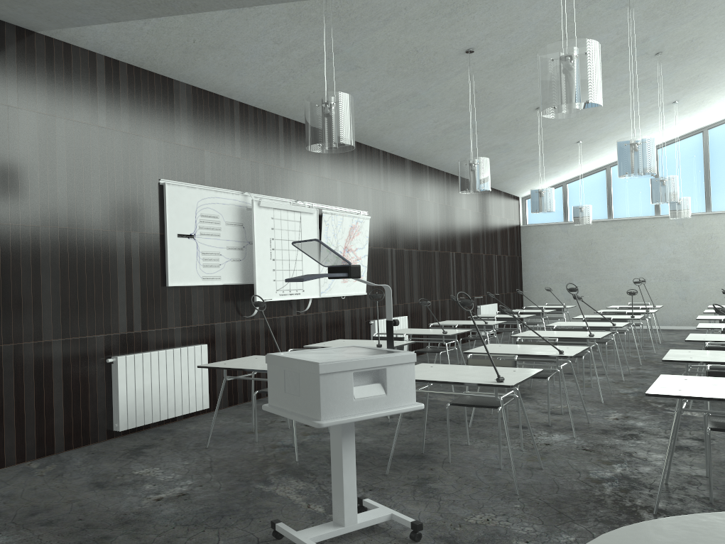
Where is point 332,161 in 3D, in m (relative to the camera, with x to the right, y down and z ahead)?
(-0.40, -1.47, 8.39)

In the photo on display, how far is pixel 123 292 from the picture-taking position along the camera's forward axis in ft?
17.8

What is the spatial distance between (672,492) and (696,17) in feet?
22.2

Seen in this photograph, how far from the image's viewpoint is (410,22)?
6274 millimetres

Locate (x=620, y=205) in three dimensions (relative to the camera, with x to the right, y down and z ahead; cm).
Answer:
(605, -156, 1478)

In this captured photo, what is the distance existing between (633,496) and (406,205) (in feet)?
23.2

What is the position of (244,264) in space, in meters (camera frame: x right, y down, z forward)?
(-1.26, -0.08, 6.72)

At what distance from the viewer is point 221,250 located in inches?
253

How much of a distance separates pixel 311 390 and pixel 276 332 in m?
4.46

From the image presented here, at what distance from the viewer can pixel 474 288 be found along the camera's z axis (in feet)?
41.9

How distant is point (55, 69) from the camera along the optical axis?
16.4 ft

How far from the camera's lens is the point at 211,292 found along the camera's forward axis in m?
6.33

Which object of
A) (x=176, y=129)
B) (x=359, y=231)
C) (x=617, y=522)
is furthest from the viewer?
(x=359, y=231)

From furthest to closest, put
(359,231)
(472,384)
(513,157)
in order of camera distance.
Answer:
(513,157) → (359,231) → (472,384)

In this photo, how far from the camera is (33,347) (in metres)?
4.72

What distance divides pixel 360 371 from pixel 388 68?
5.02 m

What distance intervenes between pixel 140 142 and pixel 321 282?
2.96 metres

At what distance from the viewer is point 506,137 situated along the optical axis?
10706mm

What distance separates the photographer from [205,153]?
6.36 meters

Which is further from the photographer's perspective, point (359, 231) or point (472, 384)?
point (359, 231)

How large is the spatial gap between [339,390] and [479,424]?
3.00 m

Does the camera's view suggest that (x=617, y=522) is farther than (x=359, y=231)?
No
